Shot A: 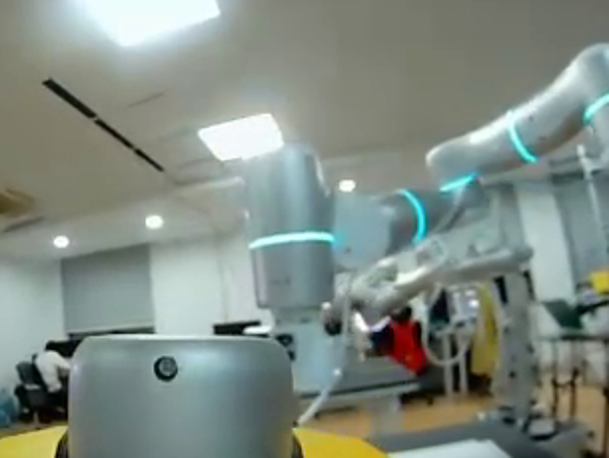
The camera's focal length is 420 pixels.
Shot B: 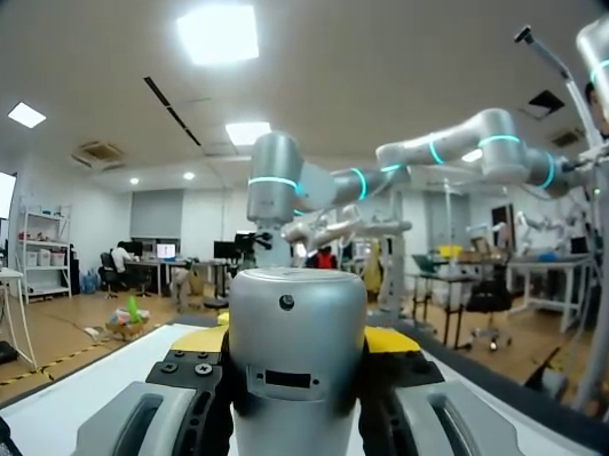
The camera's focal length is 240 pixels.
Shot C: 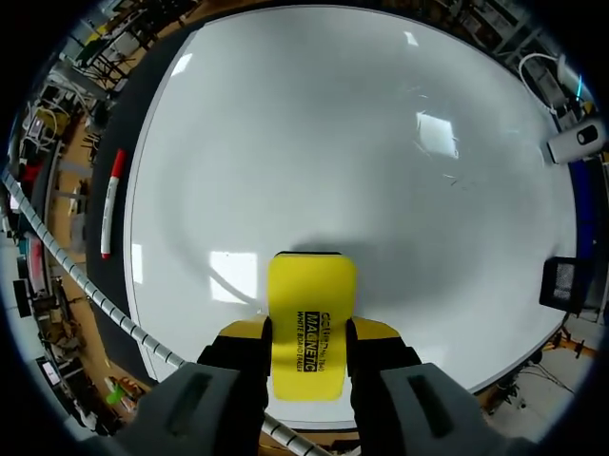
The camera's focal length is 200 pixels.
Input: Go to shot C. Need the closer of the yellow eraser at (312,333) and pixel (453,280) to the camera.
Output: the yellow eraser at (312,333)
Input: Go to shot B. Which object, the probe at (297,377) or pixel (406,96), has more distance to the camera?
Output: pixel (406,96)
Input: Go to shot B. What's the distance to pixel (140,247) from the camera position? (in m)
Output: 4.47m
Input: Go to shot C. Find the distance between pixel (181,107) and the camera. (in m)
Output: 0.16m
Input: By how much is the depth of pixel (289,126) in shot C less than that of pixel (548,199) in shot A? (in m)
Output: 4.81m
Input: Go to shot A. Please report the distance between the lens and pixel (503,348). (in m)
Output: 2.05m
